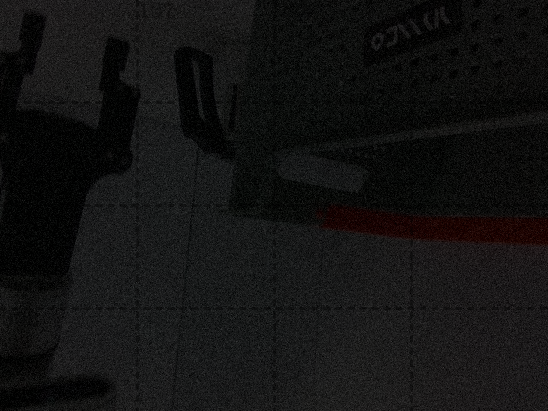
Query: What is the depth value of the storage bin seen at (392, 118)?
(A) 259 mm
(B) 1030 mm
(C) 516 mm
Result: (A)
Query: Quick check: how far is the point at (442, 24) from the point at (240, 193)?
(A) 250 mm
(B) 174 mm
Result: (B)
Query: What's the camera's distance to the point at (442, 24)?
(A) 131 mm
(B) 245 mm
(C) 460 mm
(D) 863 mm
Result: (B)
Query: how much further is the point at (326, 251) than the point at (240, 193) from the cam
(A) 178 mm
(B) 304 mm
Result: (B)
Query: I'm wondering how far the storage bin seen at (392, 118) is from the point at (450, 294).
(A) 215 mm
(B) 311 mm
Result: (B)
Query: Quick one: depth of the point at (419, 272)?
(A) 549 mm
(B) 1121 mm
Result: (A)
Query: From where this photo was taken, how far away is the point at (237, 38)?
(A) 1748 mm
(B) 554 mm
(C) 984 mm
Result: (B)
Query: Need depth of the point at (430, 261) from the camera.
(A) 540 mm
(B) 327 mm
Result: (A)
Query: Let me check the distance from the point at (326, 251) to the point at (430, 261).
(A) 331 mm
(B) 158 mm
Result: (B)
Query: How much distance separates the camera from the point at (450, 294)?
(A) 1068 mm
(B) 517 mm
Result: (B)
